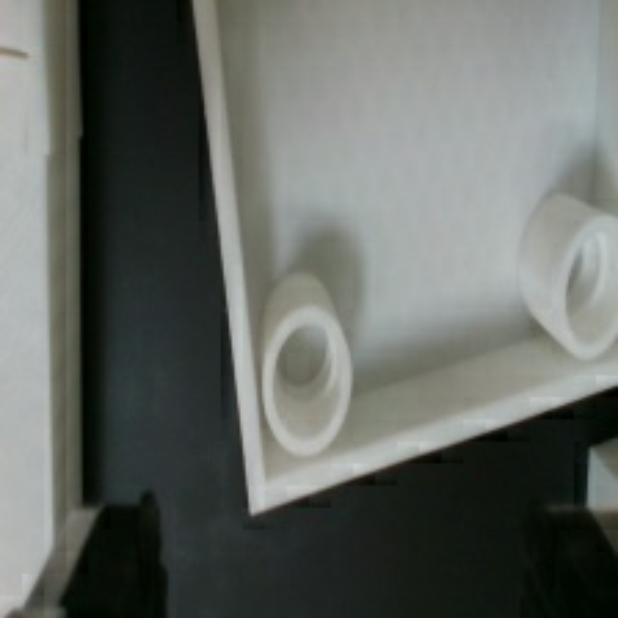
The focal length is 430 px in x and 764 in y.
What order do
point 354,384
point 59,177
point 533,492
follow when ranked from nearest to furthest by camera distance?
1. point 59,177
2. point 354,384
3. point 533,492

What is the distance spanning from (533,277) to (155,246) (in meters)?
0.153

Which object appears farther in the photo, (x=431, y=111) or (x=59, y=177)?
(x=431, y=111)

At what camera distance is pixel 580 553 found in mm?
71

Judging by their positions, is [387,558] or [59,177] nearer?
[59,177]

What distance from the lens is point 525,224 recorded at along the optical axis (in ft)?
0.621

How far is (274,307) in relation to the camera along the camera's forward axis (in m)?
0.165

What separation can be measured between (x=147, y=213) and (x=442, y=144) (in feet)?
0.386

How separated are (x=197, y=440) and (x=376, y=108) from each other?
107mm

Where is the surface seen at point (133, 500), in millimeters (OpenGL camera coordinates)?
(-76, -47, -185)

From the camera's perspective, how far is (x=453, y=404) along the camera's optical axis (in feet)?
0.572

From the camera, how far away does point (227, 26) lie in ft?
0.519

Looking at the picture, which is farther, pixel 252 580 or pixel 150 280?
pixel 252 580

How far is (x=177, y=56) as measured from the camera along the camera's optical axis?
15.9 cm

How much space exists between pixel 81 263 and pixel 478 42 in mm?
161

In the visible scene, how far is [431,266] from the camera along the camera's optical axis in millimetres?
186

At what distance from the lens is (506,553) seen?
0.221 m

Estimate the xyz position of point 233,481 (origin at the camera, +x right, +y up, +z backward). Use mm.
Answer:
(-35, -44, -191)

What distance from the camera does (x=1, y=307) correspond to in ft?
0.447

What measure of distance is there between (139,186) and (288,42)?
64 millimetres

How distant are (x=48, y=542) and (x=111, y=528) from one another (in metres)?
0.100

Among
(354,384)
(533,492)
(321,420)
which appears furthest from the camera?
(533,492)

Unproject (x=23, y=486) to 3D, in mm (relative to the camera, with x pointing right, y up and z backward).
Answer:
(-98, -35, -147)
